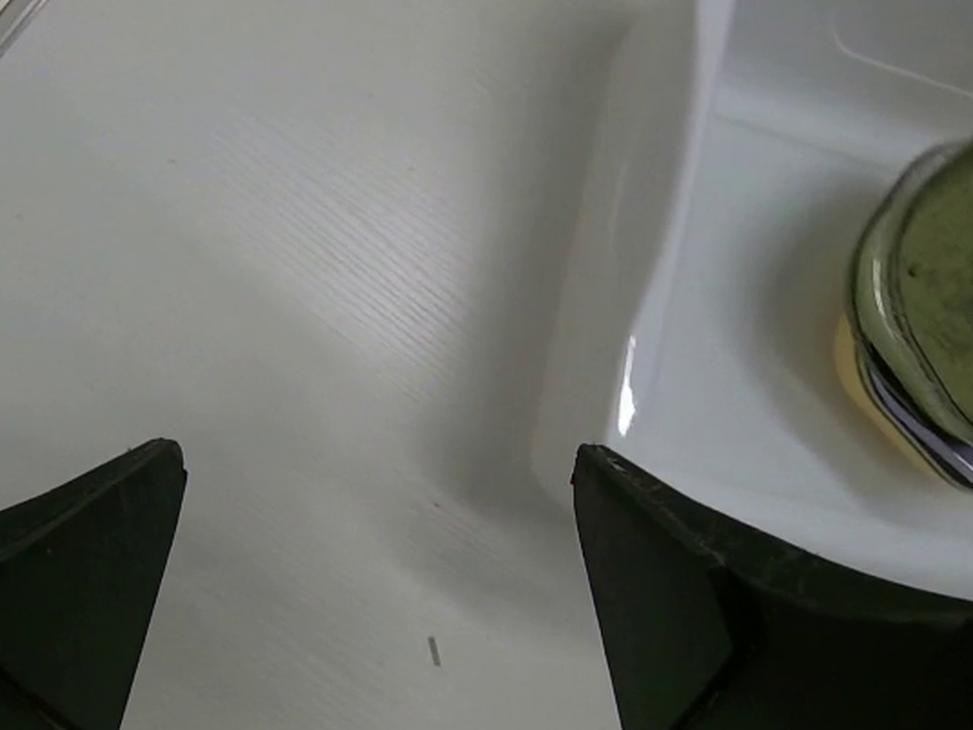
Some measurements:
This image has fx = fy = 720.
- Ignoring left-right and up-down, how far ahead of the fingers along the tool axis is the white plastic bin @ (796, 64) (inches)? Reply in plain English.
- In the pointing direction, the distance still to close between the jaws and the white plastic bin @ (796, 64) is 11.6in.
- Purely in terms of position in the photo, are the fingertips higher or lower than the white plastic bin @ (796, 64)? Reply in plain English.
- The fingertips are lower in the photo.
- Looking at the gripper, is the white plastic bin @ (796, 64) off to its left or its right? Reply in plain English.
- Relative to the end effector, the white plastic bin @ (796, 64) falls on the right.
